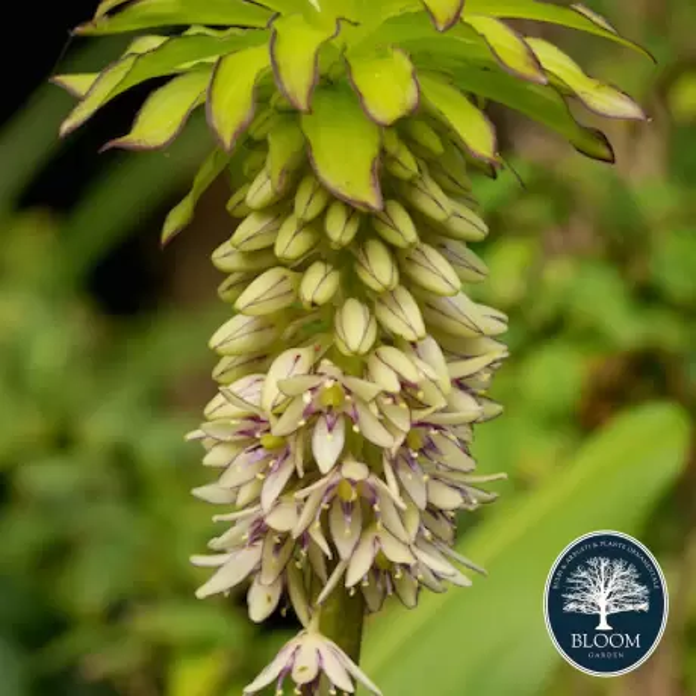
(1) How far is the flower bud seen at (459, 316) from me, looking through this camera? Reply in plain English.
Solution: That's 37cm.
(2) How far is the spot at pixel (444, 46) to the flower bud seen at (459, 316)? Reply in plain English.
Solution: 6cm
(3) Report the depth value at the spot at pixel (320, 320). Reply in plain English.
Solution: Somewhere near 38cm.
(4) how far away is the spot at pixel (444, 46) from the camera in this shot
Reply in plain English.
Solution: It's 36cm away.
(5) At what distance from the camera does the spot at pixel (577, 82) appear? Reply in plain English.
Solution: Roughly 36cm from the viewpoint.
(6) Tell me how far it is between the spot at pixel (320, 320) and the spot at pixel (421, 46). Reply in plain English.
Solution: It comes to 6cm.
